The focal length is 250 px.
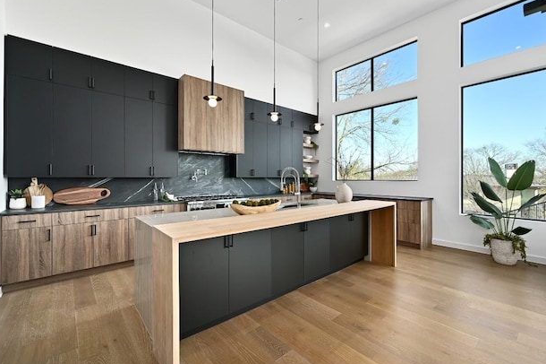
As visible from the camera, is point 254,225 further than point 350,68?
No

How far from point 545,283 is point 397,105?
3.57m

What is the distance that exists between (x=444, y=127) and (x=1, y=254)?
20.5 ft

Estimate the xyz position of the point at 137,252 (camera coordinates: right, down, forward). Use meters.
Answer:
(-1.16, 0.60, 2.19)

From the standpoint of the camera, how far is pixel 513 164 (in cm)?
377

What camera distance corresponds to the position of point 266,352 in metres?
1.72

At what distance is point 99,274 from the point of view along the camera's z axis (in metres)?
3.18

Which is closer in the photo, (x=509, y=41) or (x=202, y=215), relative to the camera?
(x=202, y=215)

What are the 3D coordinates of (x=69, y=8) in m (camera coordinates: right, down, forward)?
(-2.66, -2.27, 3.31)

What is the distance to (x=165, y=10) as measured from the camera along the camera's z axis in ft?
13.4

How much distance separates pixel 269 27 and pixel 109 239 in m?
4.74

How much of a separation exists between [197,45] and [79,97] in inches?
85.6

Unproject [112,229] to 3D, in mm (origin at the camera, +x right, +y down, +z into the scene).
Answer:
(-2056, 611, 3265)

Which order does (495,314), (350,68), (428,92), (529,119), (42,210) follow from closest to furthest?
(495,314), (42,210), (529,119), (428,92), (350,68)

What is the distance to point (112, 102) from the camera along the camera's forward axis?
11.4 ft

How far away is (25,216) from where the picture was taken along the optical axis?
271 centimetres

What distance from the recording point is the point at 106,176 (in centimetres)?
348

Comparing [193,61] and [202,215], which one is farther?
[193,61]

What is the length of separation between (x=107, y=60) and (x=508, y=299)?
547 centimetres

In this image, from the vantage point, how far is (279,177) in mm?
5897

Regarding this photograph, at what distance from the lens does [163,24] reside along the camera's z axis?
13.4 ft

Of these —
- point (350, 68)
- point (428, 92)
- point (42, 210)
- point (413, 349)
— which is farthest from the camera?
point (350, 68)

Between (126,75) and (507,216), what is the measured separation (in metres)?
5.75
